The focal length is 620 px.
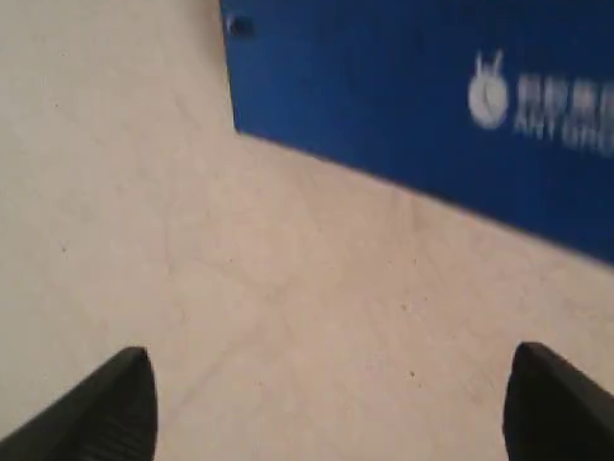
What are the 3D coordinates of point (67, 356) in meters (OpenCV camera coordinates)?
(-0.085, 0.045, 0.230)

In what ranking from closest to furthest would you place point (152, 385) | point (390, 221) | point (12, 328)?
point (152, 385)
point (390, 221)
point (12, 328)

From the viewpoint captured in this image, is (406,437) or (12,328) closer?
(406,437)

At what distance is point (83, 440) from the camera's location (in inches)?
3.49

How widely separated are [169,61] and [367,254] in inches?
3.69

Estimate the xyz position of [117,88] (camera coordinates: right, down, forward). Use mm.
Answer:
(-66, -49, 220)

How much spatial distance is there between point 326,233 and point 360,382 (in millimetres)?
49

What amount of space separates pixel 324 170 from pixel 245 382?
0.250 ft

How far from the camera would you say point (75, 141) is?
22.5 cm

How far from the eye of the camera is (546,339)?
18.5 cm

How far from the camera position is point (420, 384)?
19.6 cm

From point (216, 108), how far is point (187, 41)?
0.03 m

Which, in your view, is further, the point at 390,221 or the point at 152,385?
the point at 390,221

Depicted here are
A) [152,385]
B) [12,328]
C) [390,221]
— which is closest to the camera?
[152,385]

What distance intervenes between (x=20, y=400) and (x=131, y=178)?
0.09 m

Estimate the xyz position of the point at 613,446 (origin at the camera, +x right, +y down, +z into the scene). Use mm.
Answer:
(39, 28, 80)

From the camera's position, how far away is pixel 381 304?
197 millimetres

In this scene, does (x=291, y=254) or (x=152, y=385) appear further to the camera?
(x=291, y=254)

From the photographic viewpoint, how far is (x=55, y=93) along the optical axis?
0.23 m

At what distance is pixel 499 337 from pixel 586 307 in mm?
26

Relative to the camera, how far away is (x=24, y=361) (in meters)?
0.23

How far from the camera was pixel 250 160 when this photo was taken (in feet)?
0.68

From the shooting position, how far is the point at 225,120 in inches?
8.25
